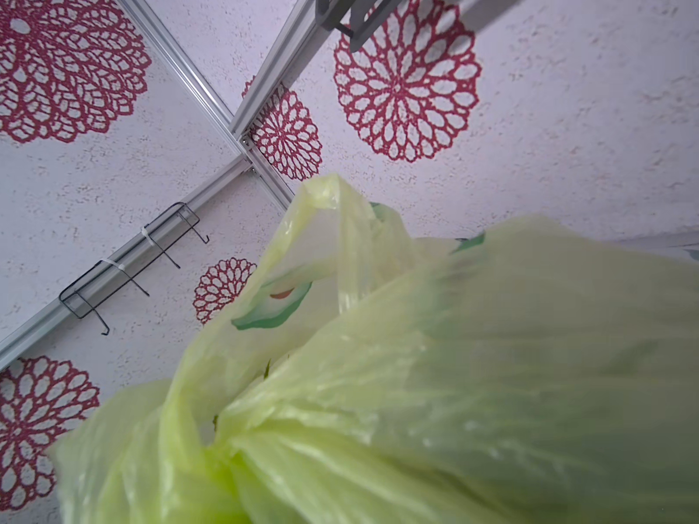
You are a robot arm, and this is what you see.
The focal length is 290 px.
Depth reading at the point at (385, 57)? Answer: 15.2 inches
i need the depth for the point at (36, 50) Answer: 18.1 inches
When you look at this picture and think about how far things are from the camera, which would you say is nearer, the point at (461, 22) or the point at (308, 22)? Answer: the point at (461, 22)
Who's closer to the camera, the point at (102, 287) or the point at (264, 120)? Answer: the point at (102, 287)
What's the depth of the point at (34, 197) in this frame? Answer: 17.6 inches
